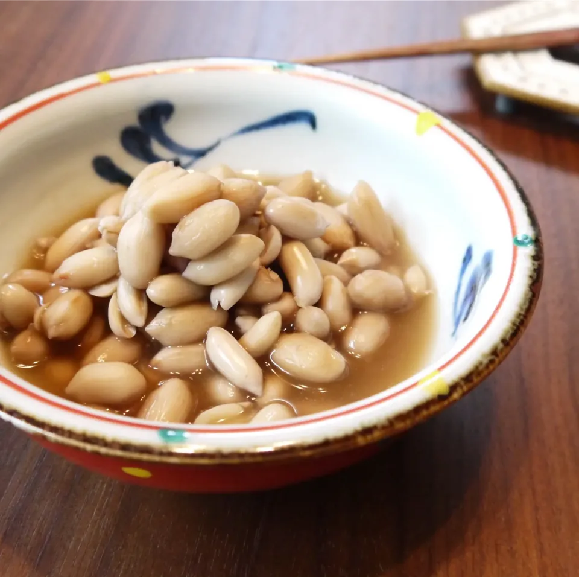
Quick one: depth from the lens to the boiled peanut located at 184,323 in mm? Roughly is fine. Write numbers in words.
two hundred eight millimetres
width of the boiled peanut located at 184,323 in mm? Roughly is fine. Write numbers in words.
nine millimetres
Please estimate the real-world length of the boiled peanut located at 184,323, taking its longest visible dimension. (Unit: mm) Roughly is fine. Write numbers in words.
nineteen millimetres
